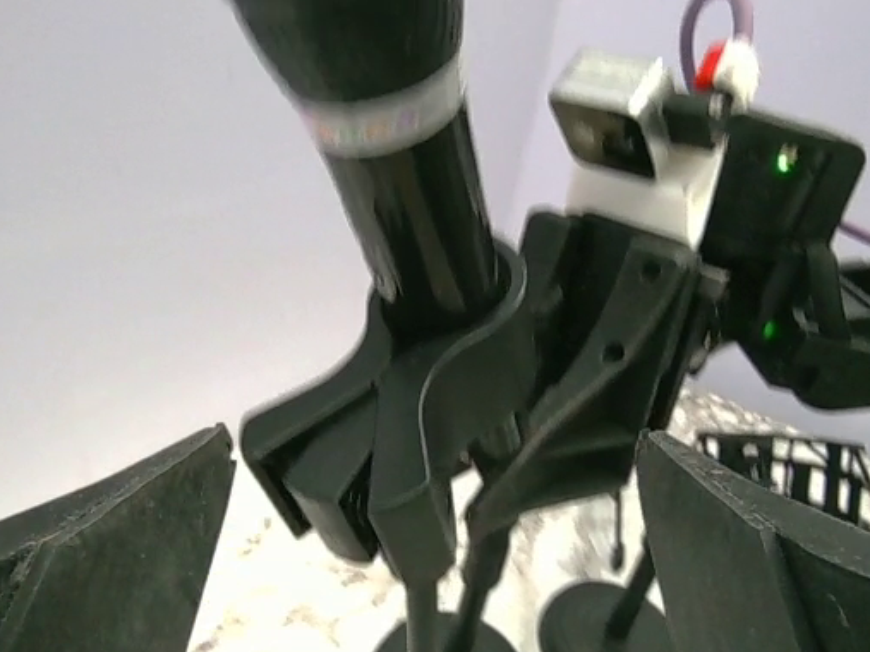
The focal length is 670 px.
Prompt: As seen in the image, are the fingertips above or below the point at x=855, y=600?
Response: Above.

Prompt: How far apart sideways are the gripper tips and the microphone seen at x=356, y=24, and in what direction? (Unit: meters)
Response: Left by 0.012 m.

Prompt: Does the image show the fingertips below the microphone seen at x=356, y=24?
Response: Yes.

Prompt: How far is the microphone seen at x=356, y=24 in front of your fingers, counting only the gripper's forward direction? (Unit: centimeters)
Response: Approx. 3.9 cm.

